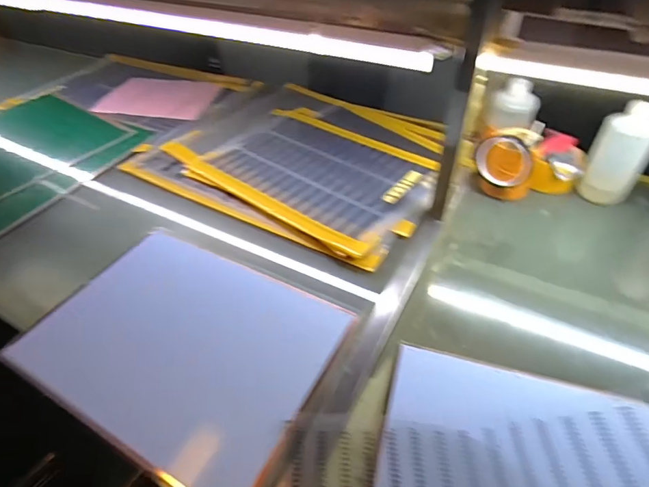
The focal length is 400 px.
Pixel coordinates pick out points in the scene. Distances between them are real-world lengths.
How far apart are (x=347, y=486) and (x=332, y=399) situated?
9.4 cm

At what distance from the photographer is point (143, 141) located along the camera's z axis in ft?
3.002

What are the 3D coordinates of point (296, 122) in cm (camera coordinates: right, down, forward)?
(-6.6, -28.5, 94.7)

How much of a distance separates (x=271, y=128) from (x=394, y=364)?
0.616 metres

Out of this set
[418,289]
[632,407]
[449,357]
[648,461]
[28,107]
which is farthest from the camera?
[28,107]

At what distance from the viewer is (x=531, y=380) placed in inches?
18.56

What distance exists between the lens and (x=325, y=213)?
2.337 feet

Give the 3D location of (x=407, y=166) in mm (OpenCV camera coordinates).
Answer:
(166, -154, 810)

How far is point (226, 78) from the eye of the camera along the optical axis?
44.64 inches

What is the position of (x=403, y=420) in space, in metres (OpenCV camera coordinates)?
(0.091, 0.205, 0.469)

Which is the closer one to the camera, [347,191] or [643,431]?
[643,431]

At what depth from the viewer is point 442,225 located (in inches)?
28.03

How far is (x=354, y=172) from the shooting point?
807 mm

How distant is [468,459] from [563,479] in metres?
0.085

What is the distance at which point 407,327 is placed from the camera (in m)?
0.564

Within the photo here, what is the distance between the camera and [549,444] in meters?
0.413

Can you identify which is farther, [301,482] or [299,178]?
[299,178]

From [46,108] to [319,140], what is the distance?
29.82 inches

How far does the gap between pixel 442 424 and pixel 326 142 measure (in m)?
0.621

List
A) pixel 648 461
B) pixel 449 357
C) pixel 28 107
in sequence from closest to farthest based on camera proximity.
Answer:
pixel 648 461
pixel 449 357
pixel 28 107

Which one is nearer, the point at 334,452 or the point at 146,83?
the point at 334,452

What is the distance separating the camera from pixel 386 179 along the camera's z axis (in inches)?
30.75

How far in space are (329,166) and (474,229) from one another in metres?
0.307
